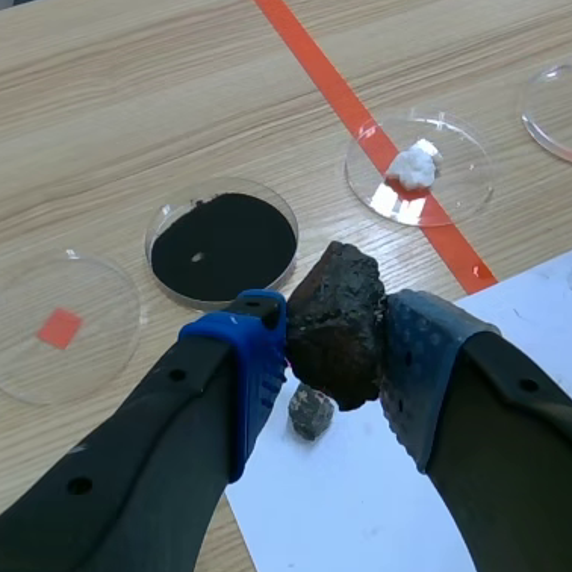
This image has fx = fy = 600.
Question: Set the gripper width for the rough brown mineral chunk near (338, 307): how wide is it? Measure in inches. Round it.
Answer: 1

Question: What is the distance between the camera and the rough brown mineral chunk near (338, 307)? Measure in inches. Round it.
Answer: 6

